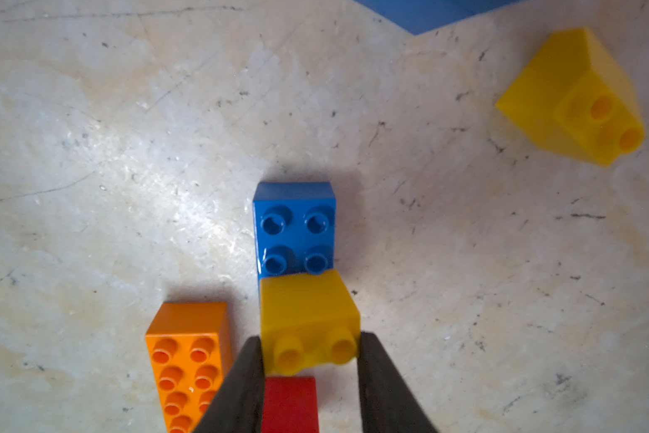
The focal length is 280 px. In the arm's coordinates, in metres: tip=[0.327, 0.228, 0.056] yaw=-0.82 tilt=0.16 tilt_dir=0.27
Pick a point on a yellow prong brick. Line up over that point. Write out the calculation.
Yellow prong brick: at (308, 309)
Where the gripper would land: (310, 358)
Error right in the image ≈ -0.001 m
Error up in the image ≈ 0.016 m
Image right, in the arm's axes = (cos(yaw), sin(yaw)) = (cos(-0.82), sin(-0.82)) = (0.682, -0.731)
Image up, in the arm's axes = (-sin(yaw), cos(yaw)) = (0.731, 0.682)
Move = error right × image right + error up × image up = -0.001 × (0.682, -0.731) + 0.016 × (0.731, 0.682) = (0.011, 0.012) m
New position = tip + move = (0.327, 0.228) + (0.011, 0.012) = (0.338, 0.240) m
Distance to move = √(0.011² + 0.012²) = 0.016 m
Lined up before the move (within 0.02 m)? 0.016 < 0.02, so yes
